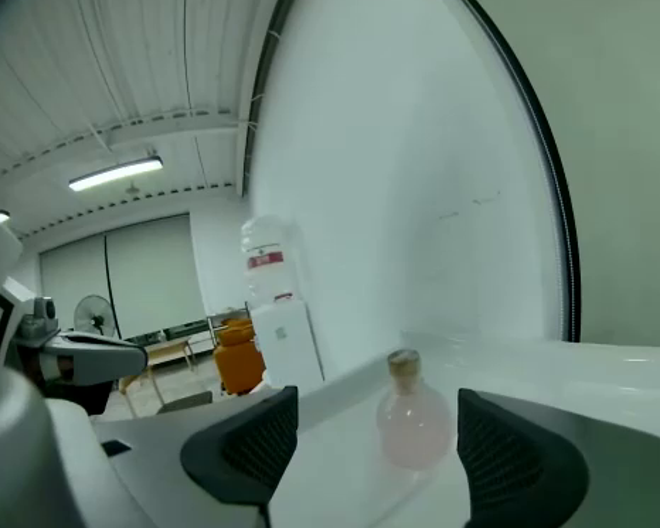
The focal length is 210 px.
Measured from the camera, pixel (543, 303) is eighteen centimetres away.
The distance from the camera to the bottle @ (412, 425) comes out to fifteen centimetres.
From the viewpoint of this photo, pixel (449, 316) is thirty-two centimetres away.
